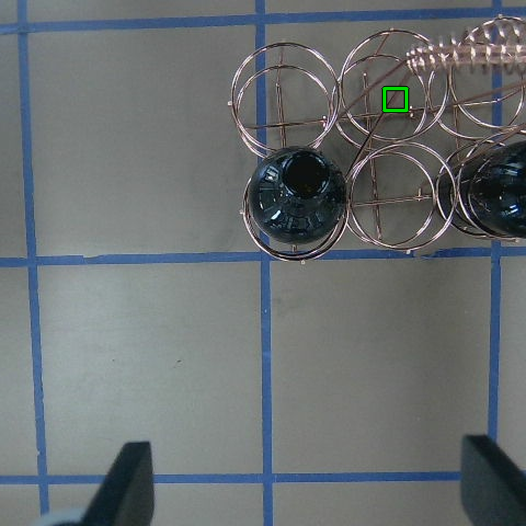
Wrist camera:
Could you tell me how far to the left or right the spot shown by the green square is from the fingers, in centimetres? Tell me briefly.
11.7 centimeters right to line up with the spot shown by the green square.
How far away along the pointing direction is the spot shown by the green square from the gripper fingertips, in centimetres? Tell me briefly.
Around 36.6 centimeters forward.
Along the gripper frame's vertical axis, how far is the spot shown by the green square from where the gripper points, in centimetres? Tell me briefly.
Nudge it 19.0 centimeters up.
